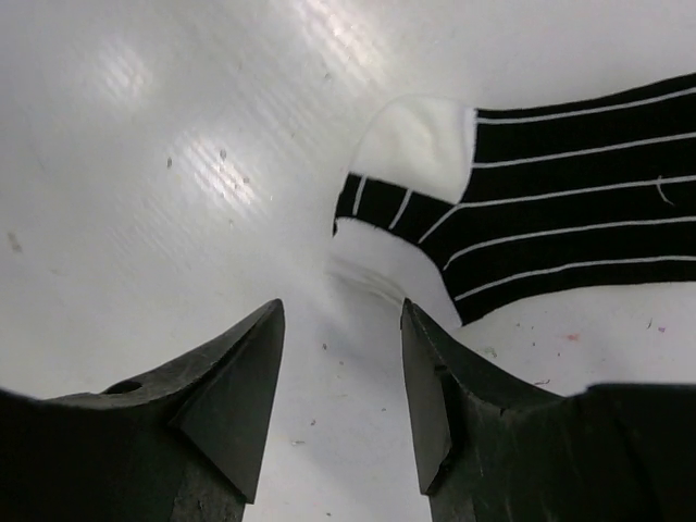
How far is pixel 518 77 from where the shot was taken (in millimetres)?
172

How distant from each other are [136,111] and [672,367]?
0.890 feet

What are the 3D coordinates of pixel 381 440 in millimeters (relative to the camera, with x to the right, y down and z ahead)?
(12, 93, 217)

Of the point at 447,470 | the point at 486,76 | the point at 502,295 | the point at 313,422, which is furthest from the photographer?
the point at 313,422

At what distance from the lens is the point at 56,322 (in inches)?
8.02

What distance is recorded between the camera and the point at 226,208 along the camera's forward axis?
0.616ft

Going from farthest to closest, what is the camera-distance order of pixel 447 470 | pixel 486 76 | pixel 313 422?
pixel 313 422
pixel 486 76
pixel 447 470

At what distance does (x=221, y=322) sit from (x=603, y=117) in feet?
0.615

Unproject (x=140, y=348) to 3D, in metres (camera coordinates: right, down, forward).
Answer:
(-0.105, 0.044, 0.206)

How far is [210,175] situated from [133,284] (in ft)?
0.211

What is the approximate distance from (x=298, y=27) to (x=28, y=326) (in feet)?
0.616

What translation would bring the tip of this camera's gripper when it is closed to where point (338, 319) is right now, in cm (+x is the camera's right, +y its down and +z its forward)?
(-0.3, 1.0, 5.1)

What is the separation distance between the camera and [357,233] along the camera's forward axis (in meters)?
0.188

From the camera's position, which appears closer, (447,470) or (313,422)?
(447,470)

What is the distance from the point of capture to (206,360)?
92 mm

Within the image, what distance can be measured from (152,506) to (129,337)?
0.163 metres

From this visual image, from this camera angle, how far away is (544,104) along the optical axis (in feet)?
0.573

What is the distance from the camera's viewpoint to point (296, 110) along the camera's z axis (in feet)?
0.581

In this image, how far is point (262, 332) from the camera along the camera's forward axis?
11.6cm

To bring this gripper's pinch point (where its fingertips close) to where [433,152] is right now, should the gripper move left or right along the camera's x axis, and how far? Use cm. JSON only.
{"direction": "right", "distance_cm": 3.8}

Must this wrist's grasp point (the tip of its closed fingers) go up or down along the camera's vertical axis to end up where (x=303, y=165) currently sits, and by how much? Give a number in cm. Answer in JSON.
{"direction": "up", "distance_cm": 5.8}

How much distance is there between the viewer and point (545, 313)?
198 mm

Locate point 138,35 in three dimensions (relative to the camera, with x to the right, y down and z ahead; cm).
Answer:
(-8.8, -9.0, 17.1)

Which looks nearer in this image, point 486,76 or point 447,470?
point 447,470

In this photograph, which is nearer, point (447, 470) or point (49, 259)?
point (447, 470)

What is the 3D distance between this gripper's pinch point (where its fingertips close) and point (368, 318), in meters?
0.052

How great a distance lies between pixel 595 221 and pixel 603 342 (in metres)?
0.062
